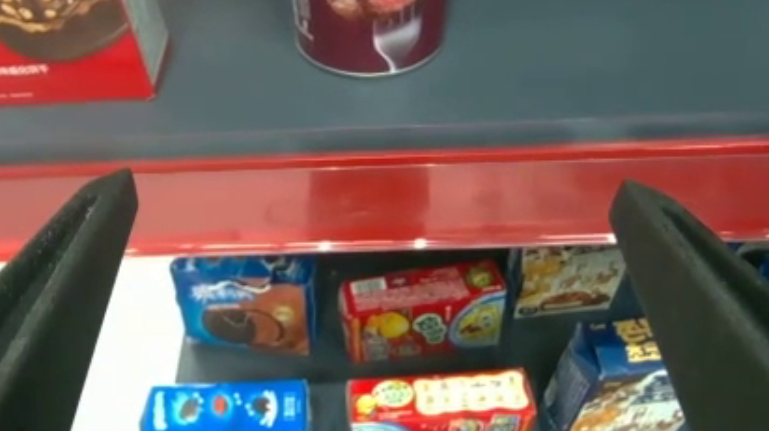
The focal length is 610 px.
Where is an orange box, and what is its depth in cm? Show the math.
Location: (463, 413)
Opposite edges: (351, 423), (533, 410)
Apparent size = √((533 - 351)² + (423 - 410)²) = 182 px
True size ≈ 14.5 cm
Depth = focal length · true size / apparent size = 610 · 14.5 / 182 = 48.6 cm
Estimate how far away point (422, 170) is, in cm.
23.1
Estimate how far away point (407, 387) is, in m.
0.502
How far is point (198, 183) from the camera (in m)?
0.236
